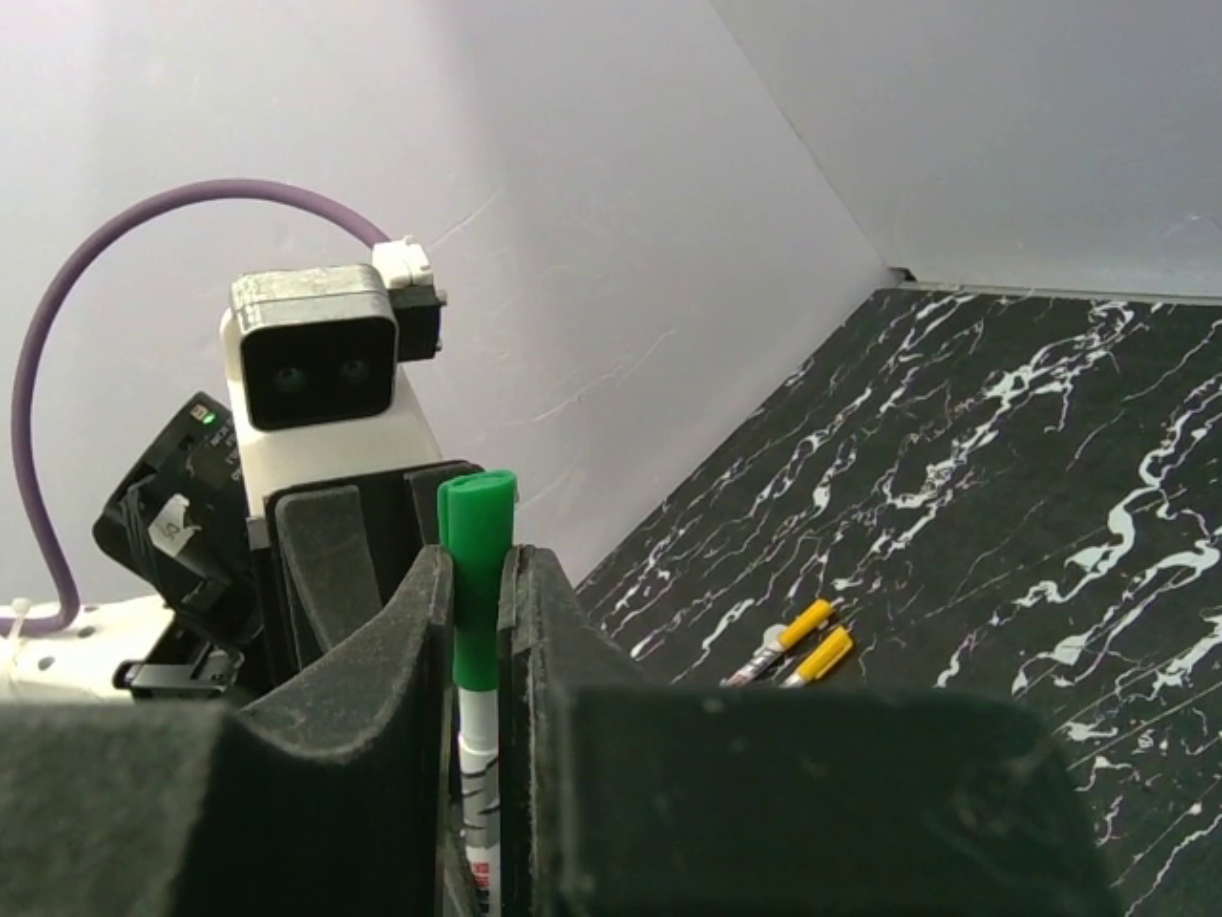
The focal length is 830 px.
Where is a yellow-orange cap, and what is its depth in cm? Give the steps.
Pixel: (810, 619)
Endpoints: (781, 645), (828, 603)
Size in pixels = sqrt((828 - 781)^2 + (645 - 603)^2) = 63 px
Real size: about 4.2 cm
Depth = focal length * real size / size in pixels = 830 * 4.2 / 63 = 55.3 cm
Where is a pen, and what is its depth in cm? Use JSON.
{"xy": [480, 495], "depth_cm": 13.7}
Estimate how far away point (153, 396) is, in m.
0.707
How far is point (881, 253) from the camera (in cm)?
83.0
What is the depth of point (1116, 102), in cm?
51.0
